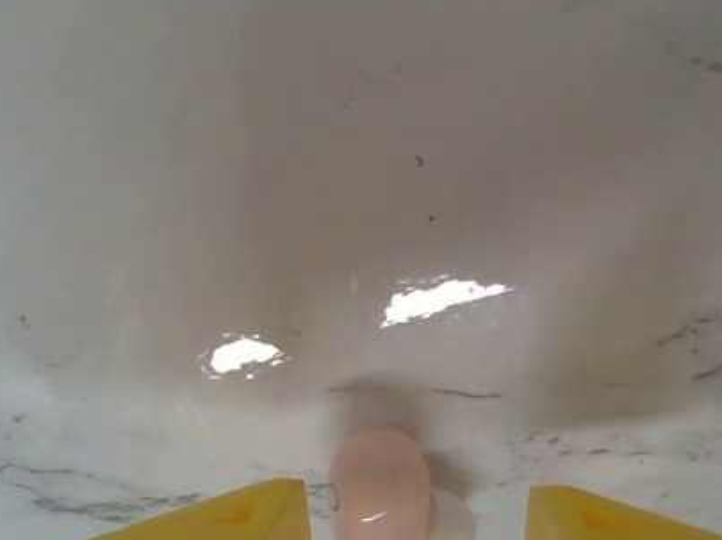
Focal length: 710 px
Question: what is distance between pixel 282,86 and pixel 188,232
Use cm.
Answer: Approx. 2.4cm.

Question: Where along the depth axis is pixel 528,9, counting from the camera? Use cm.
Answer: Approx. 7.4cm.

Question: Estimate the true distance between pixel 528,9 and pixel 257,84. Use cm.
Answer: Approx. 3.2cm.

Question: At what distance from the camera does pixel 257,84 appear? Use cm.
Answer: Approx. 8.3cm.

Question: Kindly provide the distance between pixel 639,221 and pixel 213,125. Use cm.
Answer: Approx. 5.3cm.

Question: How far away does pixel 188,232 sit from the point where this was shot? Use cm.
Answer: Approx. 9.4cm.

